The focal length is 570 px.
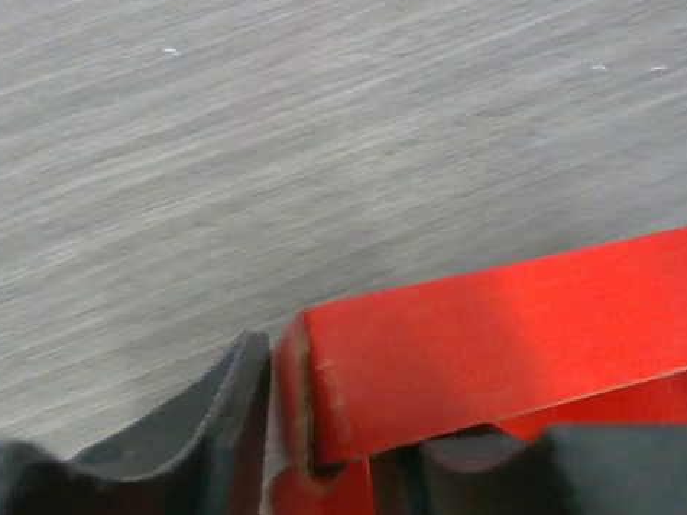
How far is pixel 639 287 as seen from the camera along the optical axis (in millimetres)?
101

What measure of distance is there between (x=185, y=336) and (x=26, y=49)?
0.390 feet

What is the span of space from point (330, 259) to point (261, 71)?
0.235 ft

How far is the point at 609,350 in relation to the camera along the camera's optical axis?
0.094 metres

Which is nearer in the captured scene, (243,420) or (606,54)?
(243,420)

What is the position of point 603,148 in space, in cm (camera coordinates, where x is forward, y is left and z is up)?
(19.9, -9.0, 3.8)

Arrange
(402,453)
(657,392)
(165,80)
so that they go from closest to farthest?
1. (402,453)
2. (657,392)
3. (165,80)

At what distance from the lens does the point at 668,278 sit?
0.334 feet

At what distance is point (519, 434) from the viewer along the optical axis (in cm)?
17.2

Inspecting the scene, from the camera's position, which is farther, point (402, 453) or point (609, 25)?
point (609, 25)

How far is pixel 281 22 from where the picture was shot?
206 millimetres

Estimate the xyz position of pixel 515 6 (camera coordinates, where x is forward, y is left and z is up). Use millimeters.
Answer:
(210, -62, 91)

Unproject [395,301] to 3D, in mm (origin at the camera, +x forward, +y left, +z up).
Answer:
(98, -9, -8)

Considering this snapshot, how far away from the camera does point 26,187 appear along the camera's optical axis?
190mm

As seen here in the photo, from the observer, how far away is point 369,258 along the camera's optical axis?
0.189 meters

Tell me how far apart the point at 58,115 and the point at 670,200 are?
0.698 feet

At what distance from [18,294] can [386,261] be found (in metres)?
0.122

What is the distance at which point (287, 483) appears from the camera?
0.171m

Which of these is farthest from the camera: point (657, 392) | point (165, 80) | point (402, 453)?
point (165, 80)

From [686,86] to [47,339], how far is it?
0.236m

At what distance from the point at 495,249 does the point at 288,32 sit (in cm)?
10.6

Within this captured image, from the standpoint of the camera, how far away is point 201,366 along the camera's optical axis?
7.07 inches

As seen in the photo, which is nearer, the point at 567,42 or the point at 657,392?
the point at 657,392
